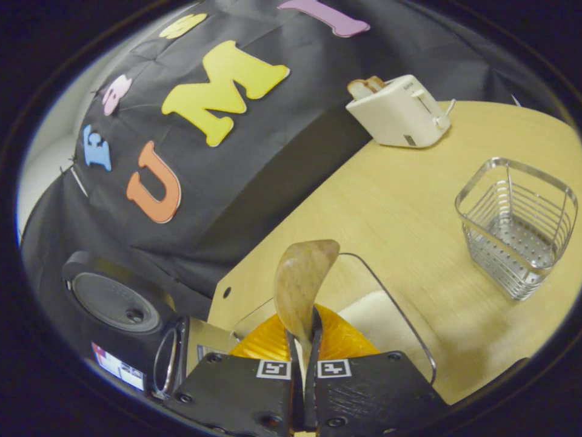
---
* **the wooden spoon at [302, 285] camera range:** 10 centimeters
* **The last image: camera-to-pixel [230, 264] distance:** 82 centimeters
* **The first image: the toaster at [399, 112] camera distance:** 27 centimeters
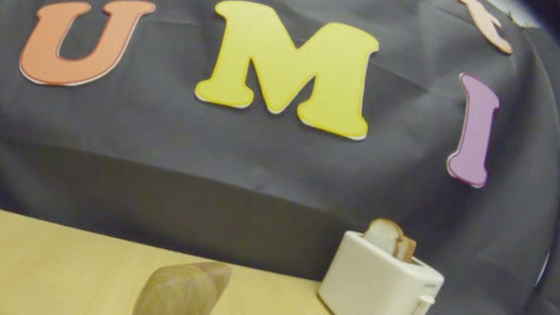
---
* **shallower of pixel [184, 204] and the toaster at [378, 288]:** the toaster at [378, 288]
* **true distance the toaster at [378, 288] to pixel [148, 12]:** 79 centimeters
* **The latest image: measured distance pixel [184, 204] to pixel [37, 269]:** 32 centimeters
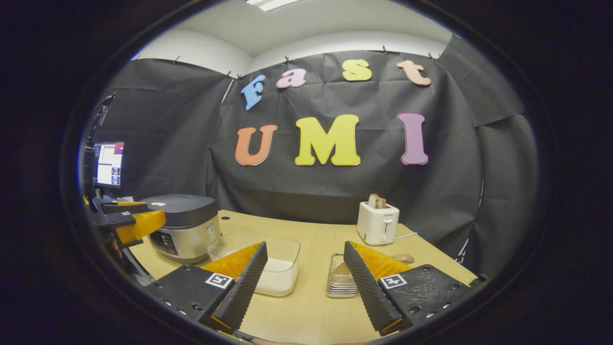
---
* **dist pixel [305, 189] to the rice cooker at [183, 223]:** 64 centimeters
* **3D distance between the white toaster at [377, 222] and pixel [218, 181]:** 108 centimeters
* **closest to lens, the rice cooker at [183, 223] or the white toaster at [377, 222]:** the rice cooker
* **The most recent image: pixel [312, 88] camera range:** 88 centimeters
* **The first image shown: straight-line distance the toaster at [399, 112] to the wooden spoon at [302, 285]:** 37 centimeters
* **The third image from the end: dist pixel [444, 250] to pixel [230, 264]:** 81 centimeters
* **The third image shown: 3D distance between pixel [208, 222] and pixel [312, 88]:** 102 centimeters
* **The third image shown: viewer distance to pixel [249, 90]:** 109 centimeters
